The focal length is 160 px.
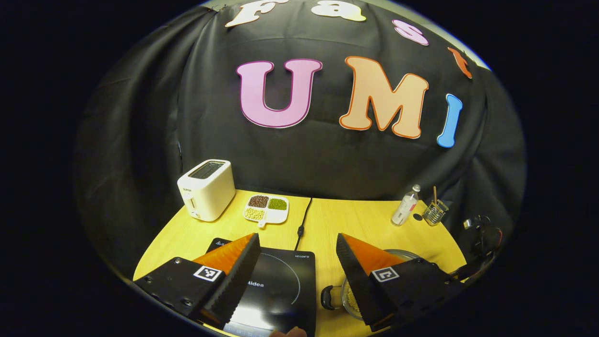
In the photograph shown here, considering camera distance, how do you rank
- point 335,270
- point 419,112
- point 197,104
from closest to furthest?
1. point 335,270
2. point 419,112
3. point 197,104

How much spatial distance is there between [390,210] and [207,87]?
0.931 meters

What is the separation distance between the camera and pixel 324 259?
13.28 inches

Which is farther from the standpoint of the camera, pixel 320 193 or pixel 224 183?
pixel 320 193

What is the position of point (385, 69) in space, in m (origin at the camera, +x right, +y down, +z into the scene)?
(0.298, -0.390, 0.361)

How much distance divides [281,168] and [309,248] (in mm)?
336

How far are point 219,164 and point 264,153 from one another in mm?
176

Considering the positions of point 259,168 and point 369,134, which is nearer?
point 369,134

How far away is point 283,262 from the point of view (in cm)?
28.3

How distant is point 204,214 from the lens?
1.288ft

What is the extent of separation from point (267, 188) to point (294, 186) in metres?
0.118

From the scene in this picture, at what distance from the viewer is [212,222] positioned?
1.372 feet

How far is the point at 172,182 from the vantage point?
0.528 meters

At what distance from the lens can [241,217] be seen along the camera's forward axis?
0.464m

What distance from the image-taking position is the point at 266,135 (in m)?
0.522

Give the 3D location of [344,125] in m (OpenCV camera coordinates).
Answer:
(0.148, -0.161, 0.474)

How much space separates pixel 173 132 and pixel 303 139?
1.859 feet

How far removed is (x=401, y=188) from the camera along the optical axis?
57.0 centimetres

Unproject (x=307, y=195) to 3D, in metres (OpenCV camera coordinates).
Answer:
(0.034, 0.122, 0.612)

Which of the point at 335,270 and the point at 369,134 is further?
the point at 369,134

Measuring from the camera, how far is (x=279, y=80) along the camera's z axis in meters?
0.432

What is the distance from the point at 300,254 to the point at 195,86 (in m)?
0.761

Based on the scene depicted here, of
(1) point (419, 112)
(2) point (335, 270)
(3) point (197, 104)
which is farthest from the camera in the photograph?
(3) point (197, 104)
